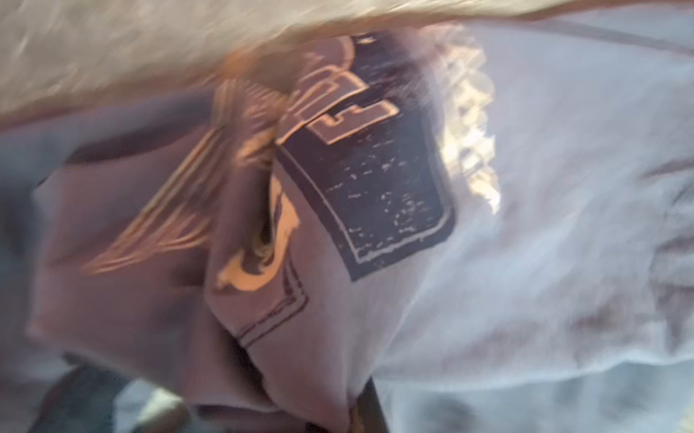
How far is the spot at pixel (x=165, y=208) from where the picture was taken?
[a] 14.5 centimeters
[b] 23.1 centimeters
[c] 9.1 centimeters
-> [a]
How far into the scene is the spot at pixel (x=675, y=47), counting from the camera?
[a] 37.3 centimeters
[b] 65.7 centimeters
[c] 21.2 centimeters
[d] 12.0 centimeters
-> [c]
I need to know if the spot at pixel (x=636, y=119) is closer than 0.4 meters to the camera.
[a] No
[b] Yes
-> [b]
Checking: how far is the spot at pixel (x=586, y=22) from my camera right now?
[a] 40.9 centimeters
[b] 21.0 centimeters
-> [b]
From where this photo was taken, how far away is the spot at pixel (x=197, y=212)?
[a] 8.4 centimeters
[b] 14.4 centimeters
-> [b]
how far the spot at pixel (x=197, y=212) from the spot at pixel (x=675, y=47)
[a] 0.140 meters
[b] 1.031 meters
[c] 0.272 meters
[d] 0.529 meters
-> [c]
